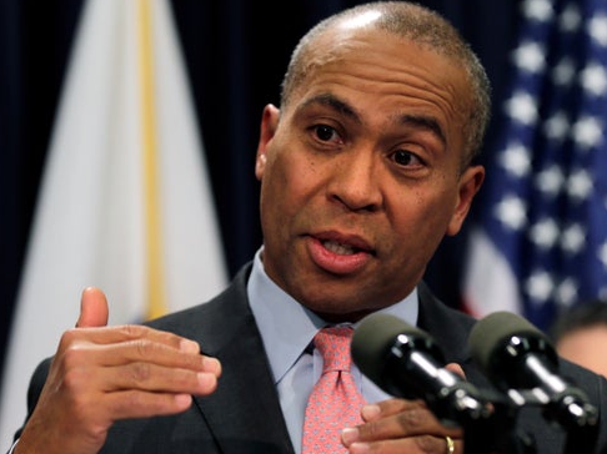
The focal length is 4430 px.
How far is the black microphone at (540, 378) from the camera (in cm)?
276.1
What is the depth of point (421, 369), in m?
2.758
